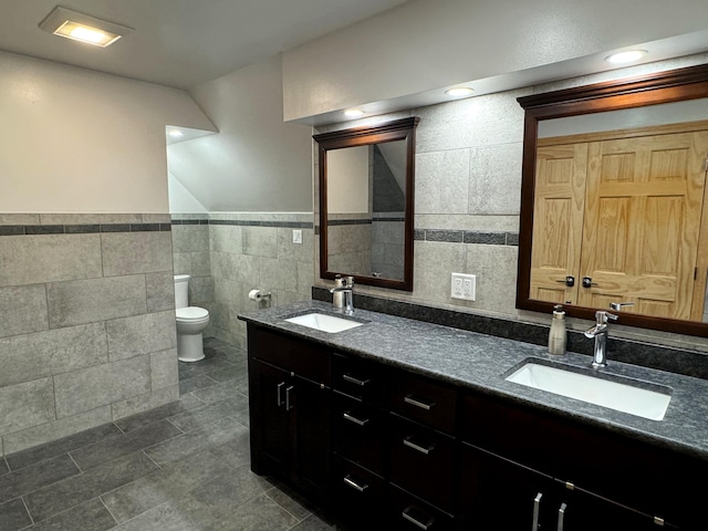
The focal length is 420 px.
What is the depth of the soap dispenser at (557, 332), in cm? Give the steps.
Opposite edges: (559, 304), (556, 355)
True span ≈ 19.7 cm
Apparent span = √((559 − 556)² + (355 − 304)²) = 51 px
Distance = focal length × true span / apparent span = 420 × 19.7 / 51 = 162.2 cm
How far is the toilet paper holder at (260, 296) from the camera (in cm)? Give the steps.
Opposite edges: (248, 293), (270, 298)
True span ≈ 20.7 cm
Apparent span = √((270 − 248)² + (298 − 293)²) = 23 px
Distance = focal length × true span / apparent span = 420 × 20.7 / 23 = 378.0 cm
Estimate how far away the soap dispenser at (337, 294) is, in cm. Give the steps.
Opposite edges: (337, 274), (337, 309)
True span ≈ 20.1 cm
Apparent span = 309 − 274 = 35 px
Distance = focal length × true span / apparent span = 420 × 20.1 / 35 = 241.2 cm
